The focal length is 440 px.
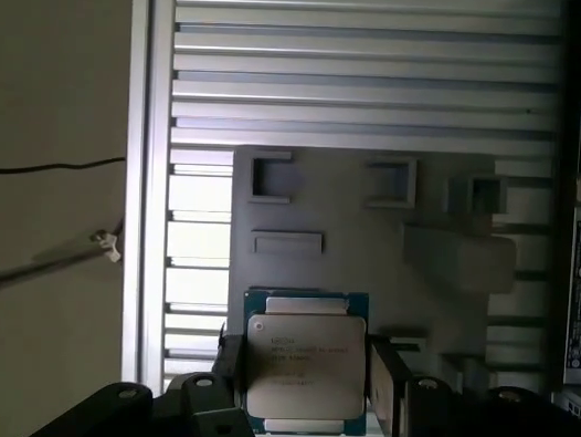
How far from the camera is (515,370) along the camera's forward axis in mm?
378

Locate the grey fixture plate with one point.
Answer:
(360, 235)

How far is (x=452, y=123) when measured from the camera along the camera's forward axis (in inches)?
14.58

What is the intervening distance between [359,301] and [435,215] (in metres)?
0.223

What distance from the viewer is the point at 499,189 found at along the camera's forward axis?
329 mm

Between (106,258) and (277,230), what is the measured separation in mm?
958

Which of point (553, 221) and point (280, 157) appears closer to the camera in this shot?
point (280, 157)

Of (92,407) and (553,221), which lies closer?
(92,407)

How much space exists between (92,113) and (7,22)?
0.344 meters

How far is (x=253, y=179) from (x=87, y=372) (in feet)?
3.661

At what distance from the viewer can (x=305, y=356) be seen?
156 mm

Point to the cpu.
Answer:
(307,372)

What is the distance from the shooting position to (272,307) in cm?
15.9

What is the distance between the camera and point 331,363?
0.156 m

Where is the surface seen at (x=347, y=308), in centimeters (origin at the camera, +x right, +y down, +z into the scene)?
(2.1, 3.3, 16.4)

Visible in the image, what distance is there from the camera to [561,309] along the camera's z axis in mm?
361

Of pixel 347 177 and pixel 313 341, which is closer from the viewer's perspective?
pixel 313 341

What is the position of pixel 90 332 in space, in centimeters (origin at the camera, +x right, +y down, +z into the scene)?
(-55.7, 31.6, 118.5)

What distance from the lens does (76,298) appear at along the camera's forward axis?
1180mm
